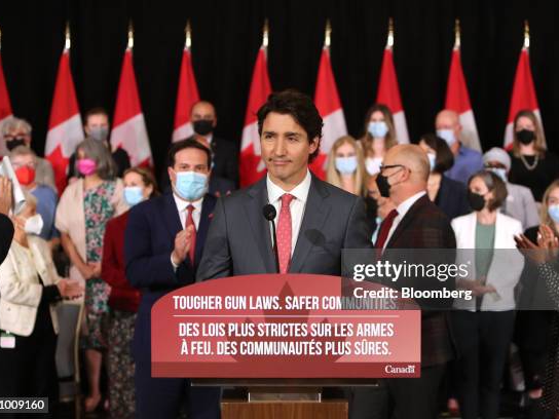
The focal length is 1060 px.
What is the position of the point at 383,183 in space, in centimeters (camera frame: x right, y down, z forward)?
(50, -13, 509)

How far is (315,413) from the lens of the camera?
310cm

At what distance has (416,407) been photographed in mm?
4817

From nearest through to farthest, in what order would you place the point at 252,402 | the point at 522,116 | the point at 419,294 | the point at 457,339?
the point at 252,402
the point at 419,294
the point at 457,339
the point at 522,116

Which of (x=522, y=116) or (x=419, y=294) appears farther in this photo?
(x=522, y=116)

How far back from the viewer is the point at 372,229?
22.5 ft

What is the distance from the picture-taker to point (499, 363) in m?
6.38

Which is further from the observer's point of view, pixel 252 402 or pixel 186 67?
pixel 186 67

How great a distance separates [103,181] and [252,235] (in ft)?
13.0

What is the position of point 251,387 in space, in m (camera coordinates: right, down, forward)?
(-0.08, 0.53, 3.13)

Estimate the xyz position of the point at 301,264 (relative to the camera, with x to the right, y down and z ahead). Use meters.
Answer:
(0.07, 0.18, 3.49)

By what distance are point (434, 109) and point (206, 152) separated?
14.6ft

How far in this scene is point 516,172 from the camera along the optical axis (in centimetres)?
781

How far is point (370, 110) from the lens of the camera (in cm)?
768

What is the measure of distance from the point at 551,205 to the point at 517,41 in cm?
291

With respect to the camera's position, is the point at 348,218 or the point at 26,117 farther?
the point at 26,117

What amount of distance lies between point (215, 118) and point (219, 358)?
5.17m

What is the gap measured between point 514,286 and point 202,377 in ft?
10.7

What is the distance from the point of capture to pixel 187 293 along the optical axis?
10.4 feet

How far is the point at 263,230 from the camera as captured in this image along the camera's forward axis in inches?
139

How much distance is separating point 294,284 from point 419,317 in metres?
0.39

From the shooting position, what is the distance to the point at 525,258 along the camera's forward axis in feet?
18.8

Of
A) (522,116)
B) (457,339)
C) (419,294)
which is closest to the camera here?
(419,294)
